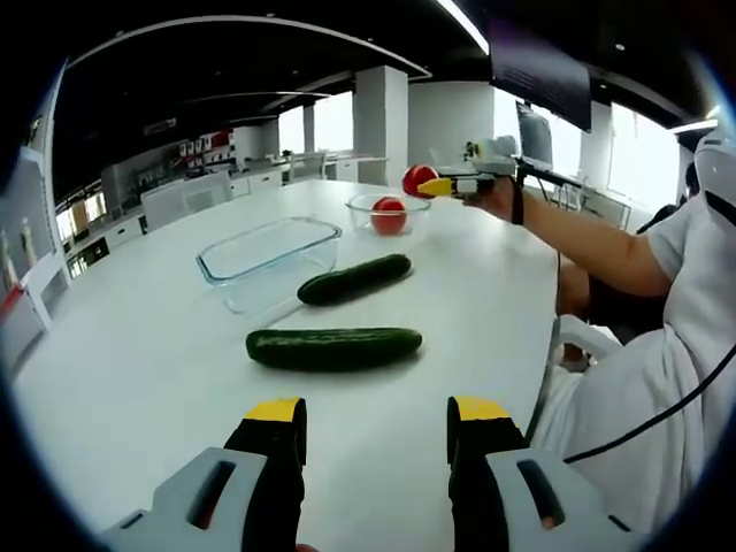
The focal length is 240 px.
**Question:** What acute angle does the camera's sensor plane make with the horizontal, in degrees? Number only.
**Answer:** 60

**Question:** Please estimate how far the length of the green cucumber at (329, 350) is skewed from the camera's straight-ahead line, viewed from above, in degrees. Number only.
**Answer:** 86

